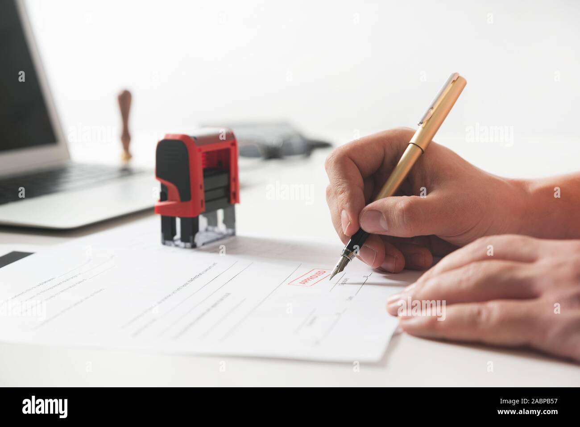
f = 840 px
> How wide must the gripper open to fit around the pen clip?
About 0.4 centimetres
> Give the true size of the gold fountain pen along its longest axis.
About 13.6 centimetres
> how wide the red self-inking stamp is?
About 5.0 centimetres
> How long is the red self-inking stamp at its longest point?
About 7.1 centimetres
